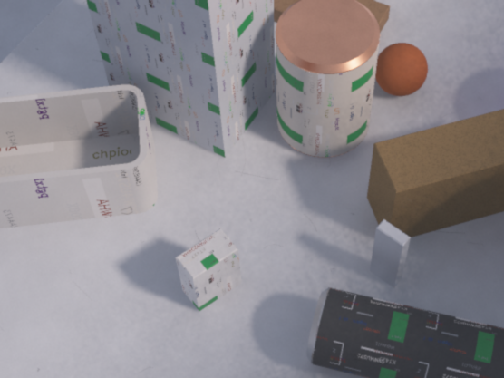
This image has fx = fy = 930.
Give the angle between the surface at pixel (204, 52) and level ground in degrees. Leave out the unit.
90

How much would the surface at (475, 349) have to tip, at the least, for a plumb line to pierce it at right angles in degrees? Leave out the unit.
6

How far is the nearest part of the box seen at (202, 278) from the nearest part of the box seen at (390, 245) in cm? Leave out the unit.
9.4

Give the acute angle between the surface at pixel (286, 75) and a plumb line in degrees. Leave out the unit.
0

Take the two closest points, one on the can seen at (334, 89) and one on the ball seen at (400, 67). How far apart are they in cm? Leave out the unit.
1.4

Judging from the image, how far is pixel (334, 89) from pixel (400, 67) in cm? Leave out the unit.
9.6

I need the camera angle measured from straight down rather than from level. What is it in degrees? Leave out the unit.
33

